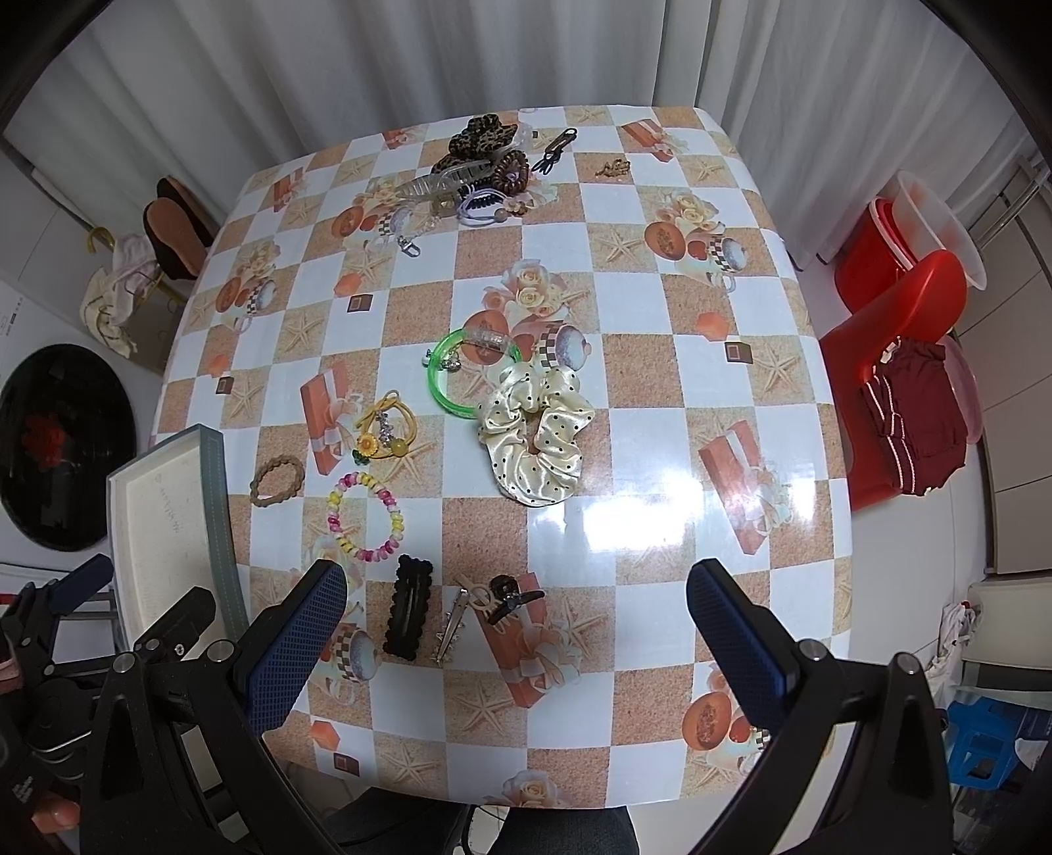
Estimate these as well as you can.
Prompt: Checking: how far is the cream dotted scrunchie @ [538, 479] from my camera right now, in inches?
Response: About 11.1 inches

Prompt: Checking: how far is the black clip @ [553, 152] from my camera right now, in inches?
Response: About 15.1 inches

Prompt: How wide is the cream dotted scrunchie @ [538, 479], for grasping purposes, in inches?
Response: About 2.6 inches

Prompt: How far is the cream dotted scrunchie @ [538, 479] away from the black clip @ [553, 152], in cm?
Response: About 38.5 centimeters

